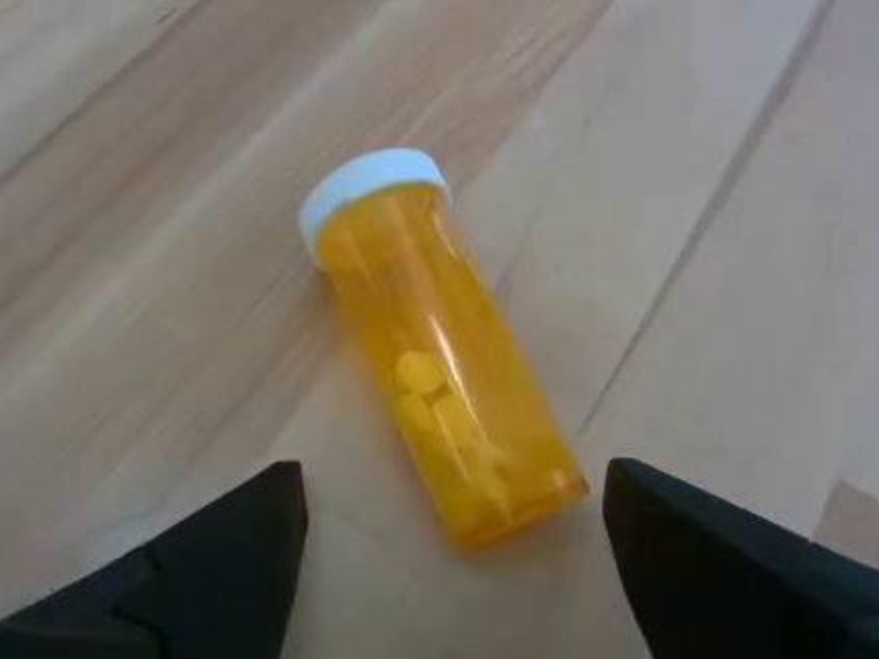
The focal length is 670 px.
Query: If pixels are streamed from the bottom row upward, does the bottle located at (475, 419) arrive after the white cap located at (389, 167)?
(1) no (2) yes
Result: (1)
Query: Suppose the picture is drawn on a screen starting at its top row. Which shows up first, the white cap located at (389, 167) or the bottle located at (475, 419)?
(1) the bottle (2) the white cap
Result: (2)
